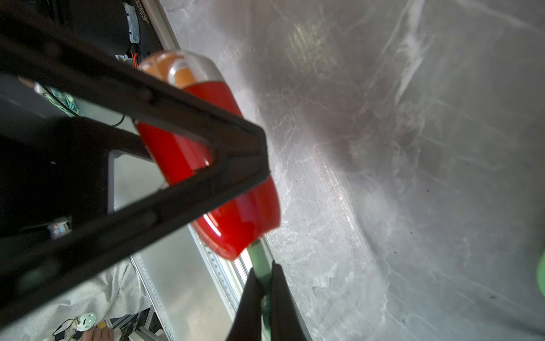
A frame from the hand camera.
Question: depth from camera for the spot at pixel <348, 202>
Use m. Round it.
Answer: 0.14 m

Question: The spot at pixel <391, 24> — depth in m? Round it.
Answer: 0.10 m

Question: What is the depth value of the green plug @ <259, 257> in m? Round it.
Answer: 0.08 m

Question: Depth estimate for the spot at pixel <337, 214>, please. Use m. Round it.
Answer: 0.15 m

Question: Estimate the camera's range to the electric shaver @ <242, 218>. Use m. Round it.
Answer: 0.07 m

Question: Which one is closer up, the spot at pixel <42, 118> or the spot at pixel <316, 103>?
Answer: the spot at pixel <42, 118>

Question: How far from the camera would you say the spot at pixel <131, 148> is in m? Round it.
Answer: 0.10 m

Question: How far is the spot at pixel <451, 311> from me, looking through this camera in m? Round it.
Answer: 0.12 m

